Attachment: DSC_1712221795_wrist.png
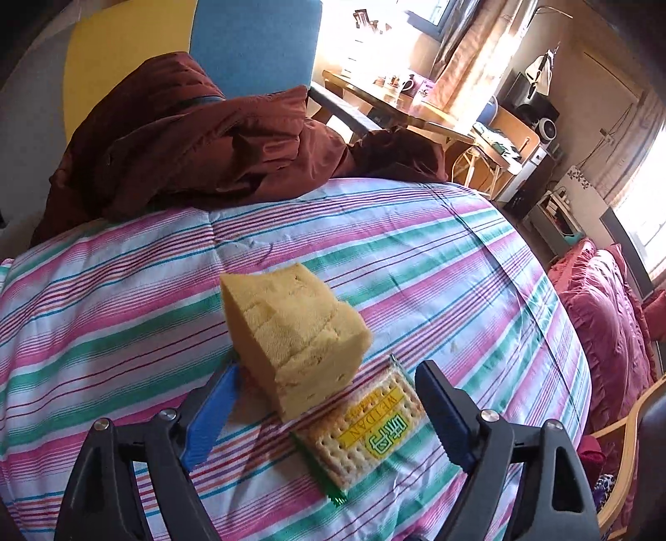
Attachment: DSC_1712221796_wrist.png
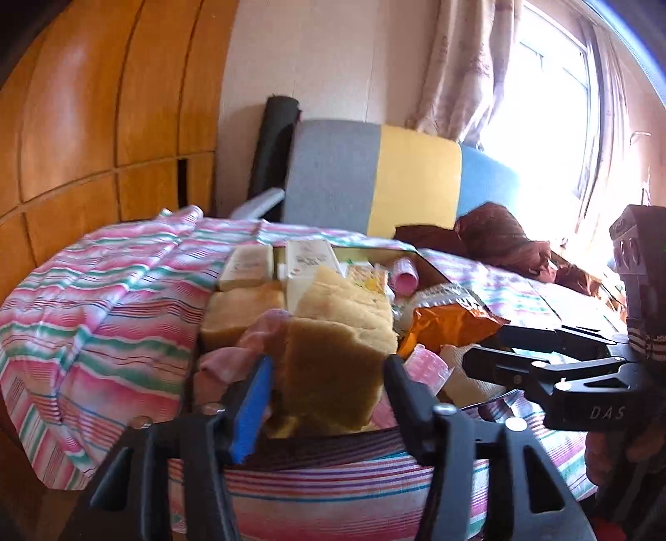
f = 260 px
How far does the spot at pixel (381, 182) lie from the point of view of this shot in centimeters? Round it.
approx. 98 cm
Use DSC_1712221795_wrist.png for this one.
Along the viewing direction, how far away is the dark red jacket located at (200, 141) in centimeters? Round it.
approx. 15 cm
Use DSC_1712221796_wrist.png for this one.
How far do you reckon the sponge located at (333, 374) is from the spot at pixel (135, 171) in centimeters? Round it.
approx. 99 cm
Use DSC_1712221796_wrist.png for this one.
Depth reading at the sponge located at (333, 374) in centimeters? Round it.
approx. 13 cm
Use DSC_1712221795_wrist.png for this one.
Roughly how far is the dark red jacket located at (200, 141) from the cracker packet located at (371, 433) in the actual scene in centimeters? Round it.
approx. 25 cm
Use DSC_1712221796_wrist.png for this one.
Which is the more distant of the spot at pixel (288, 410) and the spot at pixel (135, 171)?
the spot at pixel (135, 171)
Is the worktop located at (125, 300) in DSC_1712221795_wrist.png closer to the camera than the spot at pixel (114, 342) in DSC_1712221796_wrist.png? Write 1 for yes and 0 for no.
1
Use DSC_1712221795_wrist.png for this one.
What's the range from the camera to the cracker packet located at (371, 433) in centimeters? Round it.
approx. 15 cm
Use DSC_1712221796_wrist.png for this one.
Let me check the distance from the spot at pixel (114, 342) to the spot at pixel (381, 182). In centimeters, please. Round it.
approx. 104 cm
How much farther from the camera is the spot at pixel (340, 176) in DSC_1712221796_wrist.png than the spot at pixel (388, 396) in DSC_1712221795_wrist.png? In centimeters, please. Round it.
83 cm
